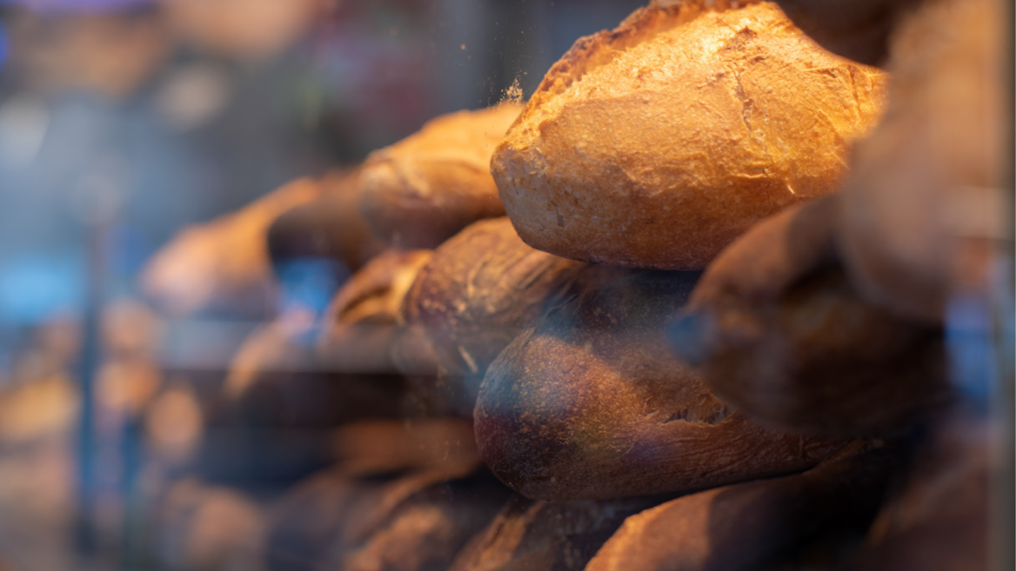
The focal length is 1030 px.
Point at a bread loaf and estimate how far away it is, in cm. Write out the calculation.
Pixel: (618, 406)
Opposite edges: (484, 378), (840, 445)
Span in the image = sqrt((840 - 484)^2 + (445 - 378)^2) = 362 px
Physical span ≈ 19.0 cm
Depth = focal length * physical span / span in the image = 1030 * 19.0 / 362 = 54.1 cm
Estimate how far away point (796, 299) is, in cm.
39.2
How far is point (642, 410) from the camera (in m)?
0.54
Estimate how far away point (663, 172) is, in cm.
50.2
